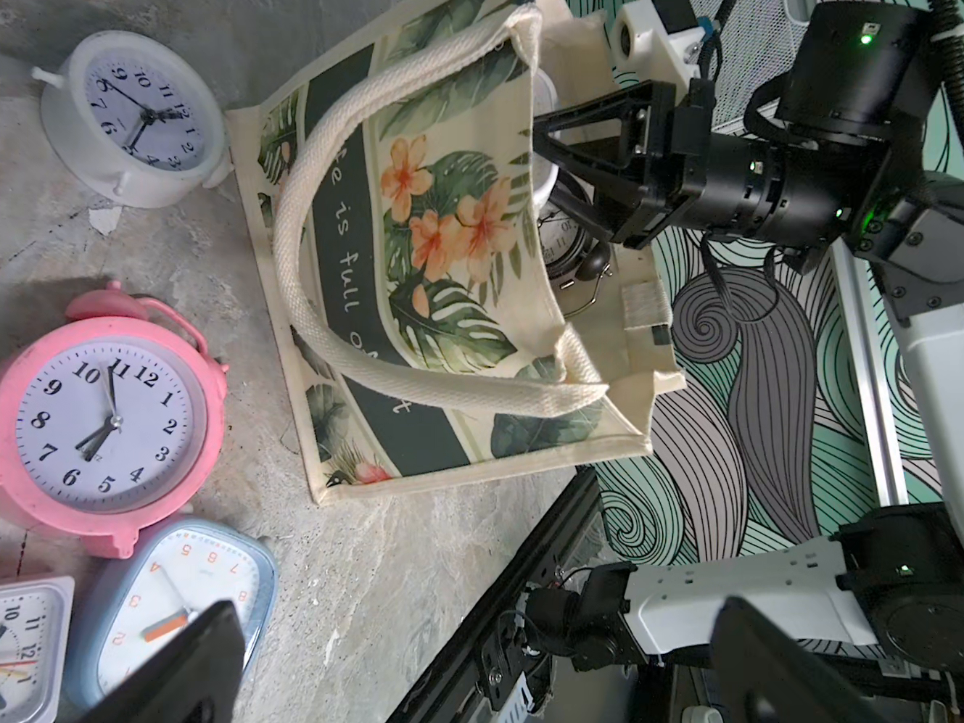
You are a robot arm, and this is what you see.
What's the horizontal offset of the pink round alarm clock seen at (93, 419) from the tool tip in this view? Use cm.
Roughly 20.2 centimeters left for the pink round alarm clock seen at (93, 419).
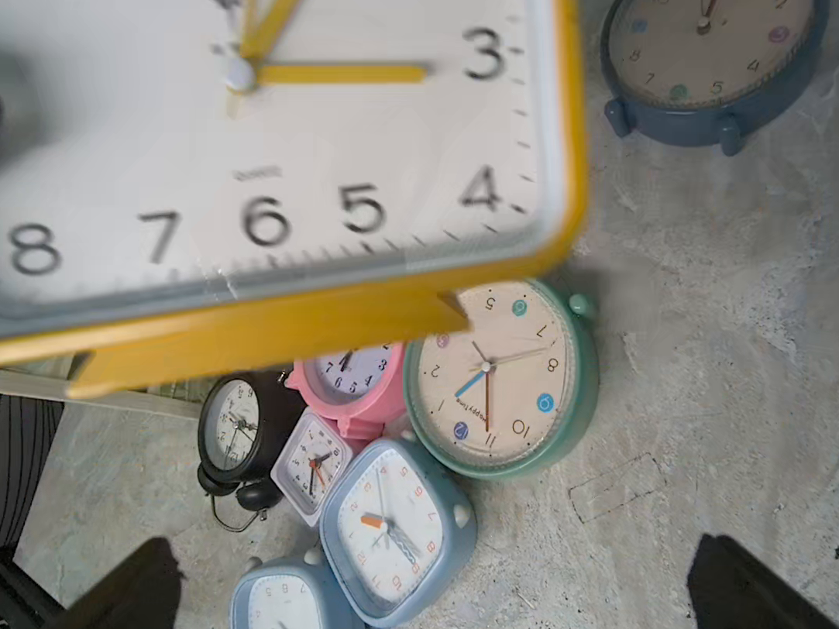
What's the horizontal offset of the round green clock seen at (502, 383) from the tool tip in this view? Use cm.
Roughly 4.7 centimeters right for the round green clock seen at (502, 383).
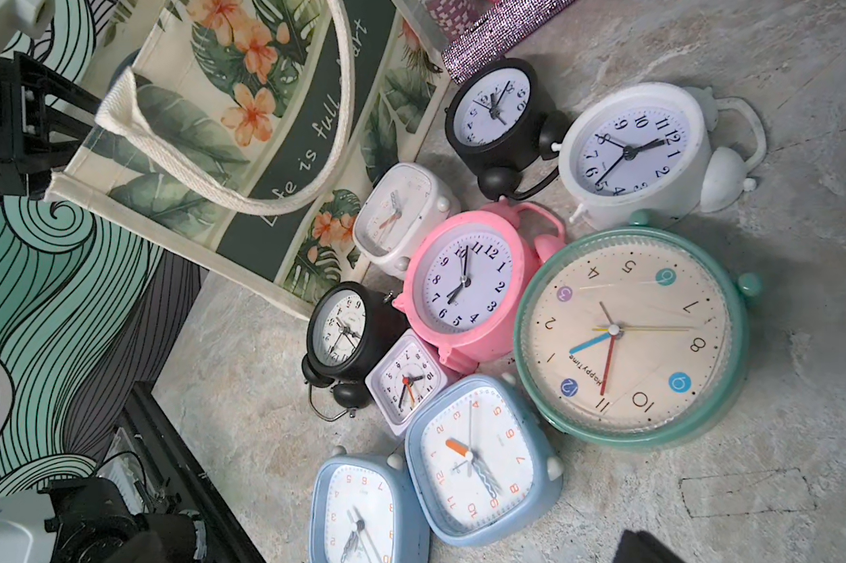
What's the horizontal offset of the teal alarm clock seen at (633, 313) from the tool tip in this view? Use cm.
Roughly 15.0 centimeters right for the teal alarm clock seen at (633, 313).
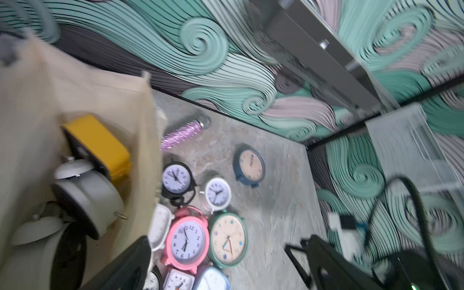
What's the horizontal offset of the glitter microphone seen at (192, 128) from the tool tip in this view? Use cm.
Roughly 11.3 centimeters left for the glitter microphone seen at (192, 128).
